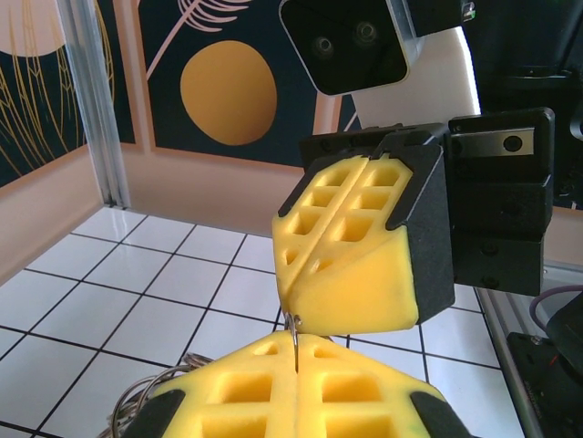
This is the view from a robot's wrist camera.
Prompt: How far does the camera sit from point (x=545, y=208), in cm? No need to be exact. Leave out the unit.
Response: 13

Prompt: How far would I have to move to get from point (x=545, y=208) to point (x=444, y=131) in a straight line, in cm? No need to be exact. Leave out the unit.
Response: 4

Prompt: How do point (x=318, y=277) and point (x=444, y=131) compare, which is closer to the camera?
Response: point (x=318, y=277)

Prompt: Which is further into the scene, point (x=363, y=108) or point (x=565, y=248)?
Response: point (x=565, y=248)

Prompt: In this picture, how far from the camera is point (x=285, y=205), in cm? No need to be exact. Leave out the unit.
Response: 14

